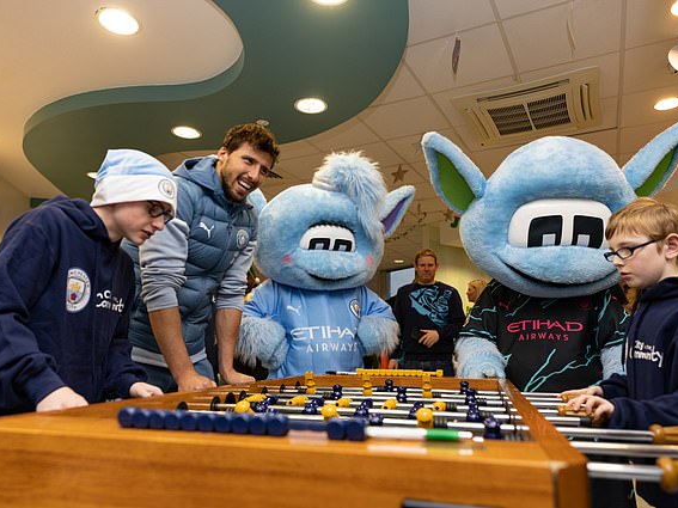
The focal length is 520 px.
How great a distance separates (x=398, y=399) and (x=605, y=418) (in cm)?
46

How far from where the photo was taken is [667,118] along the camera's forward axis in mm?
3707

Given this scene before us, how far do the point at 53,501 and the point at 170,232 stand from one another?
3.89ft

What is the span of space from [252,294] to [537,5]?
76.2 inches

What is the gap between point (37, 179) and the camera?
209 inches

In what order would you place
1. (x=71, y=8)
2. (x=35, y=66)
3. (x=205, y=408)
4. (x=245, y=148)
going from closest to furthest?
(x=205, y=408), (x=245, y=148), (x=71, y=8), (x=35, y=66)

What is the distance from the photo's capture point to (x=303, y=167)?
186 inches

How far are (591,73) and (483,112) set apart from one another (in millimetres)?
711

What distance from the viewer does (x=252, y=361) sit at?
83.0 inches

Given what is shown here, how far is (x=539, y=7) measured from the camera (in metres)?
2.49

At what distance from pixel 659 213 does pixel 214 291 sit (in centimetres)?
152

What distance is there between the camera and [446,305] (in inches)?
126

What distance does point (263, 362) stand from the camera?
2.11 m

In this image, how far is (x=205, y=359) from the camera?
208cm

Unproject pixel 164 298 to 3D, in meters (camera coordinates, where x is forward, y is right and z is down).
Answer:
(1.64, -0.55, 0.14)

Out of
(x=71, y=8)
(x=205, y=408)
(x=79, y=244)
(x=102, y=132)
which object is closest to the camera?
(x=205, y=408)

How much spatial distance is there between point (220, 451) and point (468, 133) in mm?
3731

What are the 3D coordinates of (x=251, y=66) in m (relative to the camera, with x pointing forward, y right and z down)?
(3.03, -0.51, -1.09)

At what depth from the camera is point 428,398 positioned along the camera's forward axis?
128 cm

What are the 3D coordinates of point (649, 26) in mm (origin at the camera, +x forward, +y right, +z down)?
(2624, 1605, -1173)

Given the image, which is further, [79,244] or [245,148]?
[245,148]

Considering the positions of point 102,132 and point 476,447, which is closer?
point 476,447

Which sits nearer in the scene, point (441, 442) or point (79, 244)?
point (441, 442)
